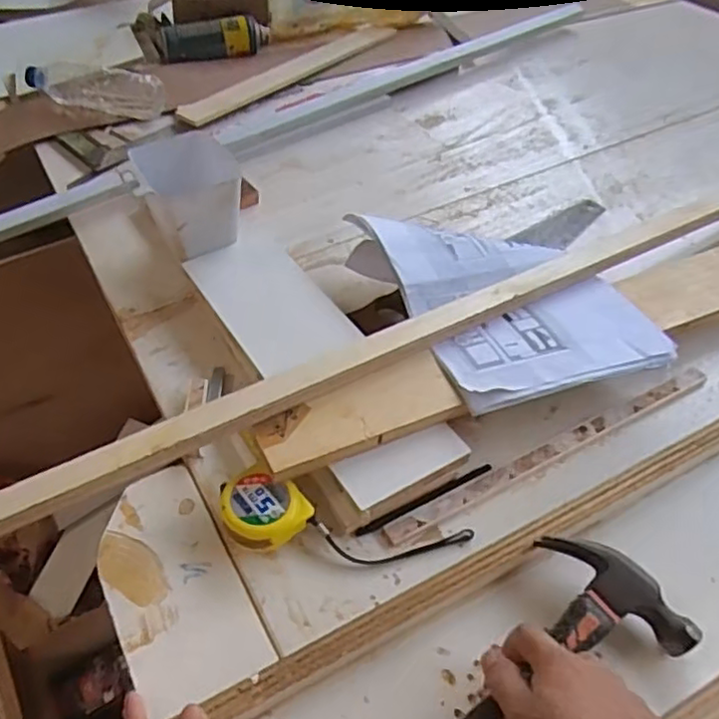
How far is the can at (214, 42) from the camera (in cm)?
112.3
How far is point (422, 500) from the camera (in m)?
0.55
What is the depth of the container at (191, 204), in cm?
74.8
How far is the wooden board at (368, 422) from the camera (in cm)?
55.7
